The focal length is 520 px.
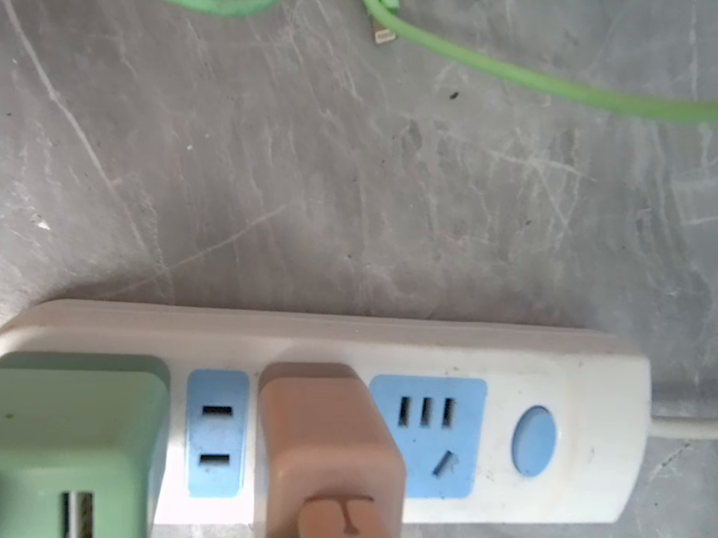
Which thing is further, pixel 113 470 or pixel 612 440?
pixel 612 440

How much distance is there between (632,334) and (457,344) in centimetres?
8.0

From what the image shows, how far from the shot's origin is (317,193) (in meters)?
0.16

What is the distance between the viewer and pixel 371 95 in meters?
0.16

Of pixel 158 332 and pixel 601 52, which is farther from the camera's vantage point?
pixel 601 52

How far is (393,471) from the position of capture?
3.90 inches

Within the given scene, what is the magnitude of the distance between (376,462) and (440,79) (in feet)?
0.36

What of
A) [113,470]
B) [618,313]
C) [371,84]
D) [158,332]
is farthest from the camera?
[618,313]

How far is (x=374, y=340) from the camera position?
0.473 ft

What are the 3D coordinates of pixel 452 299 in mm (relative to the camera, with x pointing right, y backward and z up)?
(29, -175, -9)

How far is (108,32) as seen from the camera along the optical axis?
13.7 centimetres

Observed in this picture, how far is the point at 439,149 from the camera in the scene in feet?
0.54

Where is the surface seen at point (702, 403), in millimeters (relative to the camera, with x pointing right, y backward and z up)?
(123, -205, -46)

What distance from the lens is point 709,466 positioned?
211 mm

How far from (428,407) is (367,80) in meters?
0.09

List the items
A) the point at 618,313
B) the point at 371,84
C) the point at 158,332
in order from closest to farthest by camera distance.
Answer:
the point at 158,332 → the point at 371,84 → the point at 618,313

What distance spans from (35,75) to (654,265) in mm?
202

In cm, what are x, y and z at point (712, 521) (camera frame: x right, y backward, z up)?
(13.4, -21.6, -9.1)

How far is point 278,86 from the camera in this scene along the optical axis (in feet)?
0.49

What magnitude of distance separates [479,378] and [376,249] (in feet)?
0.15

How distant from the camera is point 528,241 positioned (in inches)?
7.01

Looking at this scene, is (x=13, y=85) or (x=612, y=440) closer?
(x=13, y=85)

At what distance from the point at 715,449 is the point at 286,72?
202mm
